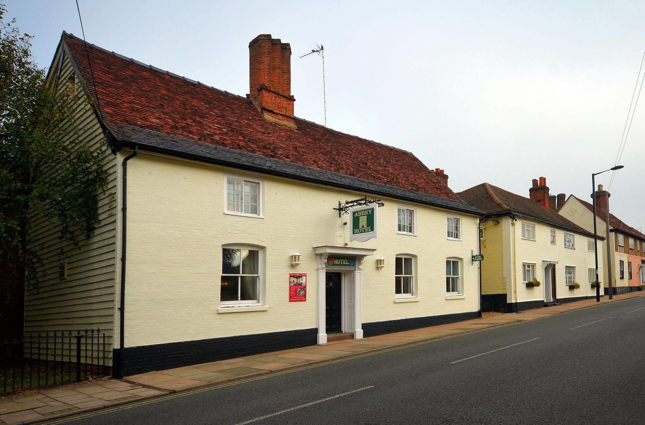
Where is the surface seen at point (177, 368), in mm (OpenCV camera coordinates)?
(-3549, 3834, 12070)

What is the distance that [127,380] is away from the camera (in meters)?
10.8

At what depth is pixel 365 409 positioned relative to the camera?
734cm

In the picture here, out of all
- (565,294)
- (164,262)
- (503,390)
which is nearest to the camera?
(503,390)

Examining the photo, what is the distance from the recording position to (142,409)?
8.34 meters

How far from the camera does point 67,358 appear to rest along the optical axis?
43.6 feet

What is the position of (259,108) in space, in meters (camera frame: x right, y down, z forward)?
(-2.41, -4.00, 18.89)

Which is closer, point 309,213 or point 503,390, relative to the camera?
point 503,390

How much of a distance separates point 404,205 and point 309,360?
9105mm

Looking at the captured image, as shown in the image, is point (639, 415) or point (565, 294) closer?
point (639, 415)

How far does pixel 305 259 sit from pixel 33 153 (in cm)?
811

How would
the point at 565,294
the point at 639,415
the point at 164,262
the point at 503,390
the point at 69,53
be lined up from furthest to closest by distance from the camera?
the point at 565,294 > the point at 69,53 > the point at 164,262 > the point at 503,390 > the point at 639,415

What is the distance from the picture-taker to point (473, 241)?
2380 centimetres

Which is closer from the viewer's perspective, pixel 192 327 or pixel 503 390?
pixel 503 390

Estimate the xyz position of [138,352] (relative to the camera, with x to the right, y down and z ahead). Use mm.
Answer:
(-4301, 3269, 11477)

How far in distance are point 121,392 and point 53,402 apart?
117cm

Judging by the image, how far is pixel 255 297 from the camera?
14477 mm

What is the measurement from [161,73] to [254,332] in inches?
383

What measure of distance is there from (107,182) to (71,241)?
2657 millimetres

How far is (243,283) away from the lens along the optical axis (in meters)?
14.2

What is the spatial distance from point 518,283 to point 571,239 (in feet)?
37.3

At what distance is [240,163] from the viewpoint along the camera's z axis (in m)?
13.8

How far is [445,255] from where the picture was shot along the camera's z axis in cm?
2172
